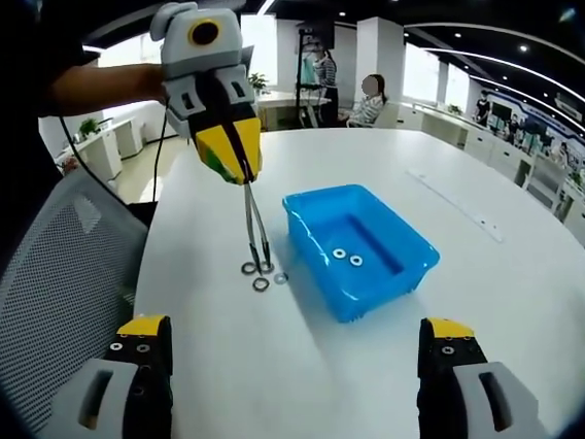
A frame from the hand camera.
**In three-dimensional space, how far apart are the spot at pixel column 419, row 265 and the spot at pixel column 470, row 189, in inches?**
approximately 18.2 inches

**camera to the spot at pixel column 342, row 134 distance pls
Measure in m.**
approximately 0.769 metres

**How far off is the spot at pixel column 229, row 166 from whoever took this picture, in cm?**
approximately 13.5 centimetres

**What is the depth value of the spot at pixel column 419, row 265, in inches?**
approximately 7.1 inches

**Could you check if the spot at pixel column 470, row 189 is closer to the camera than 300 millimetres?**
no

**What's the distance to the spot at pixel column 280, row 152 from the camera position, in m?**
approximately 0.580 metres

